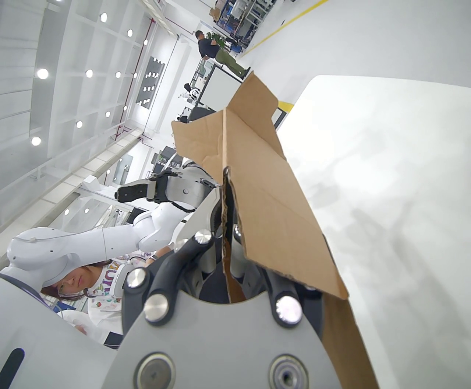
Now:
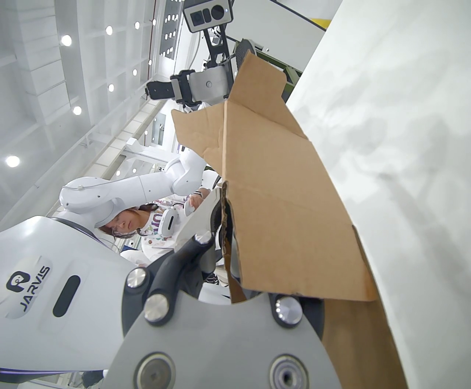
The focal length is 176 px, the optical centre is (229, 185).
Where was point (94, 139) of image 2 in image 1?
[46, 172]
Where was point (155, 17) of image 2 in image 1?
[137, 72]
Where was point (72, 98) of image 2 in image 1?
[33, 129]
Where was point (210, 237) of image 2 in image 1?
on the gripper
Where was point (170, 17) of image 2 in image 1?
[151, 74]
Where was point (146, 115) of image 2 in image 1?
[111, 154]
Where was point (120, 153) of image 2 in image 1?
[73, 191]
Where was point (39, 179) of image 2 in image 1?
out of view
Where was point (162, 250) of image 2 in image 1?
[113, 314]
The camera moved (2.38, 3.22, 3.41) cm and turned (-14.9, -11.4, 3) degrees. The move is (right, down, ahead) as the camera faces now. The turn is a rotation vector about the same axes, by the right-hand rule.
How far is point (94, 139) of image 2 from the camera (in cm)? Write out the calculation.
Same point in image 1: (46, 172)
Lens distortion: too large to triangulate
Estimated depth ≈ 486.4 cm
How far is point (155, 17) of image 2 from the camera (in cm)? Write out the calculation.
Same point in image 1: (137, 72)
Lens distortion: too large to triangulate
Estimated depth ≈ 531.3 cm
